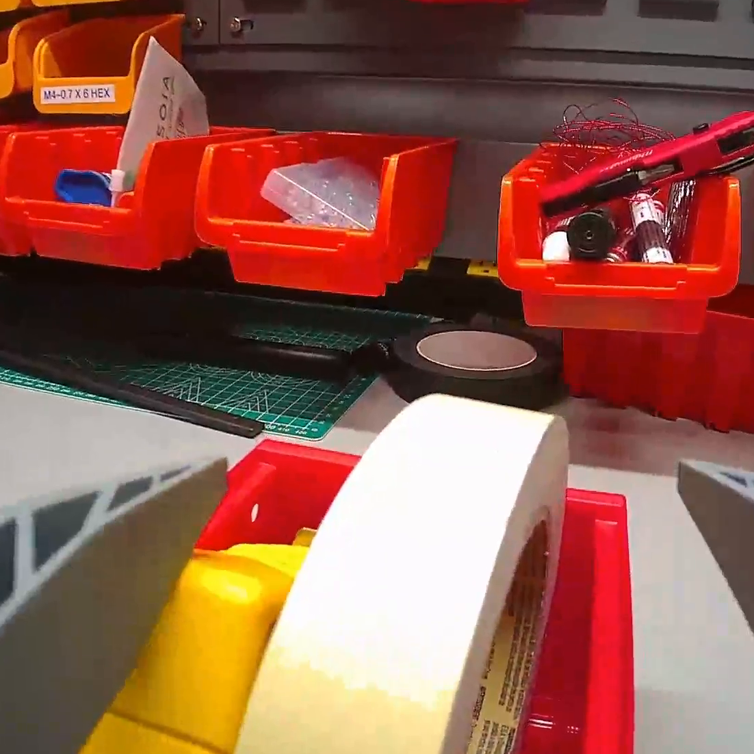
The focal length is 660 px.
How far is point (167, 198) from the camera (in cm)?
36.0
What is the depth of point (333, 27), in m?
0.48
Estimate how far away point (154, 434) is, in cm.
35.0
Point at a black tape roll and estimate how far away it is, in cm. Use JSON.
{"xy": [498, 364], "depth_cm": 41.6}
